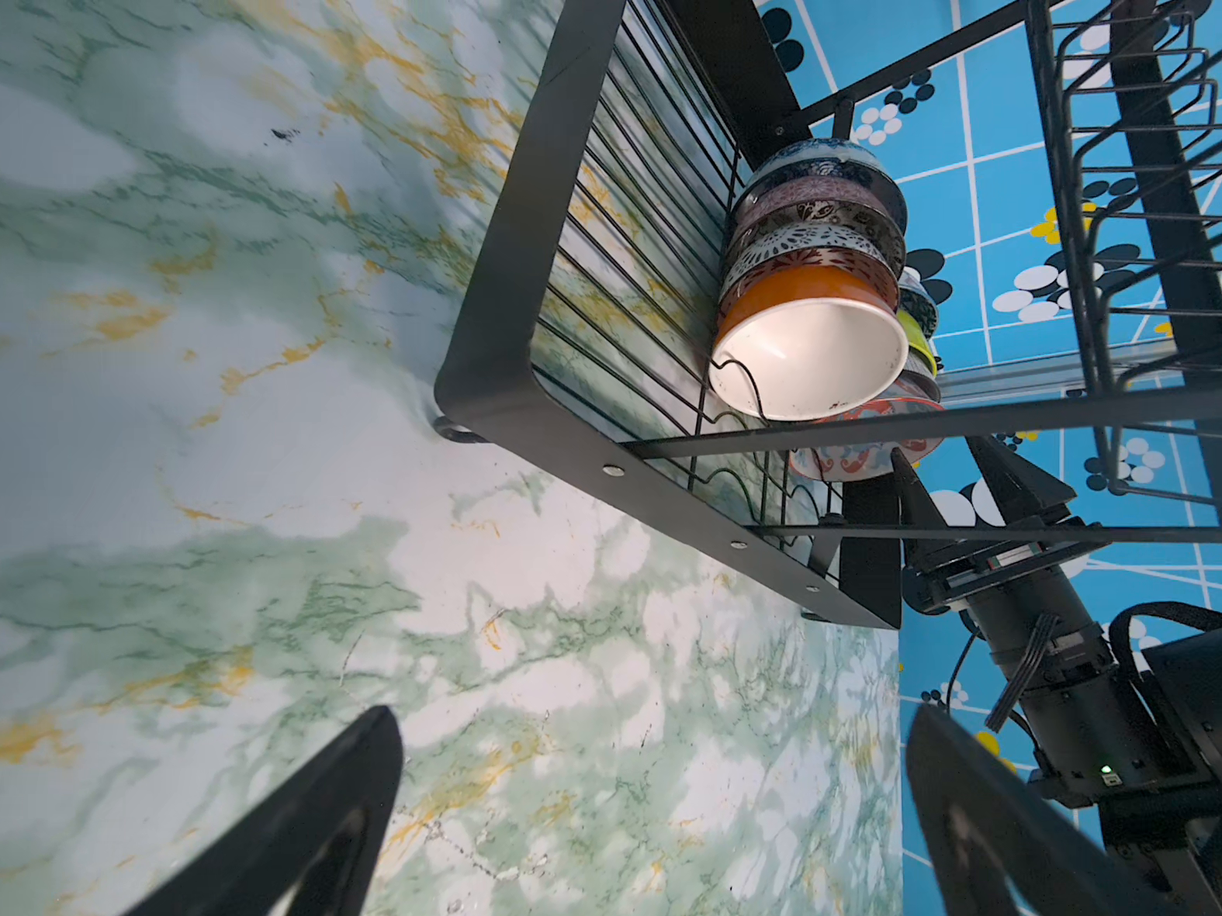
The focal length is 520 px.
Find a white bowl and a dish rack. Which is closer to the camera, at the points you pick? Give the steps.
White bowl: at (823, 350), depth ~ 35.4 cm
Dish rack: at (596, 334), depth ~ 27.8 cm
Compare the depths: 27.8 < 35.4
Closer to the camera: dish rack
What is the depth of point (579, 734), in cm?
24.3
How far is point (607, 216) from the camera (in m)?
0.268
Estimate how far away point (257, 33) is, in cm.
16.2
